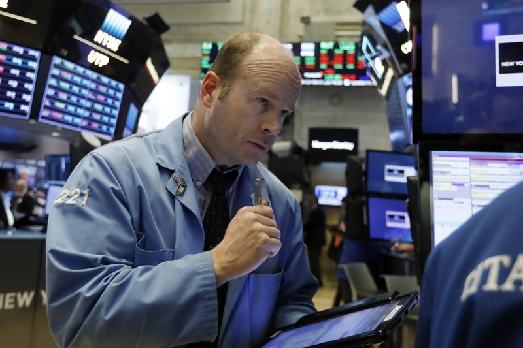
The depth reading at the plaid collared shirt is 1.26m.
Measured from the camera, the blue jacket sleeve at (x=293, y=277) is 1.32m away.
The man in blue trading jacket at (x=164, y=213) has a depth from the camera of 1.17m.
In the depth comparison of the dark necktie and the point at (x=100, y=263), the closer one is the point at (x=100, y=263).
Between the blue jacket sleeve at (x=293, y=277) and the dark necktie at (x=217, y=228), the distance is 0.18m.
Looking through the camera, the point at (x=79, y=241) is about 1.08m away.
